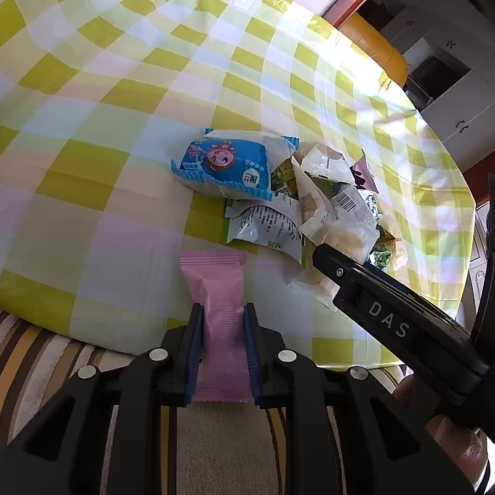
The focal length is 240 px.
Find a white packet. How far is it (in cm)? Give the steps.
Position in the image: (261, 222)
Endpoints: (227, 230), (297, 227)
Apparent size = √((297 − 227)² + (230 − 227)²) = 70 px
Real size ≈ 4.9 cm
Depth = focal length × real size / apparent size = 240 × 4.9 / 70 = 16.8 cm
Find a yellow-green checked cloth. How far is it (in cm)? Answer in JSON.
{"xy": [52, 205], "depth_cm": 12.5}
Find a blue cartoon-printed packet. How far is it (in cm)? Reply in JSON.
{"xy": [227, 164], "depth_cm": 13.8}
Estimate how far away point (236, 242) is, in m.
0.173
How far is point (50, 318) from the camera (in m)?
0.106
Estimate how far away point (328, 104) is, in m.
0.362
